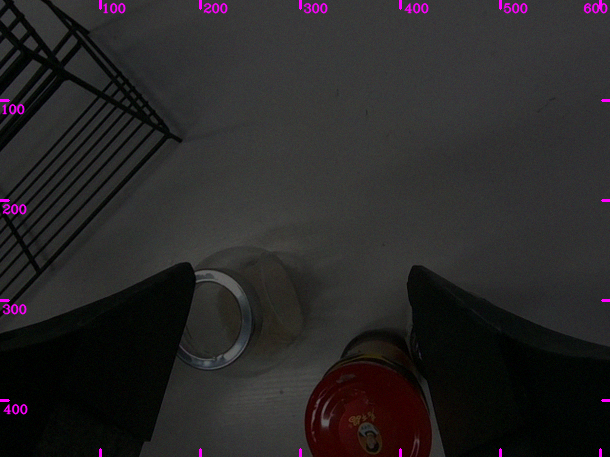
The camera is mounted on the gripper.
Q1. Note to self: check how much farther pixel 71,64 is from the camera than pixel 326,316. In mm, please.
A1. My estimate is 93 mm.

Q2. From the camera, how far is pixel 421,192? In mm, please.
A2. The depth is 326 mm.

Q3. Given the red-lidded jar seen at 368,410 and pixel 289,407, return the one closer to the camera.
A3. Should be the red-lidded jar seen at 368,410.

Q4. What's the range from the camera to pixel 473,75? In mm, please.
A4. Roughly 326 mm from the viewpoint.

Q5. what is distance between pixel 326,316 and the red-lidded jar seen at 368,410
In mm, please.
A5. Roughly 145 mm.

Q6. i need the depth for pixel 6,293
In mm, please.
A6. It's 415 mm away.

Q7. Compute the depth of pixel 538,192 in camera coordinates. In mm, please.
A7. About 305 mm.

